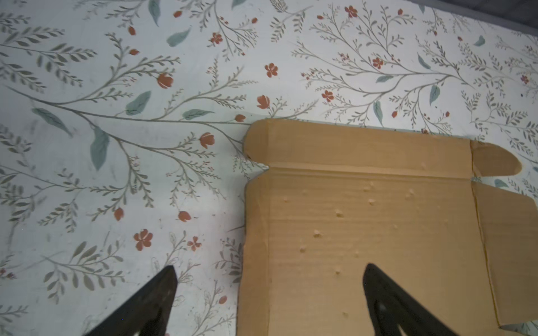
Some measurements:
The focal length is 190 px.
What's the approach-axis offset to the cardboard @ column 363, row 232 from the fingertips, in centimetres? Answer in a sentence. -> The approach depth from the fingertips to the cardboard @ column 363, row 232 is about 9.6 centimetres.
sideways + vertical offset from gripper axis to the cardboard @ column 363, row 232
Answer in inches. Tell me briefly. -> Shift 4.2 inches to the right and 2.6 inches down.
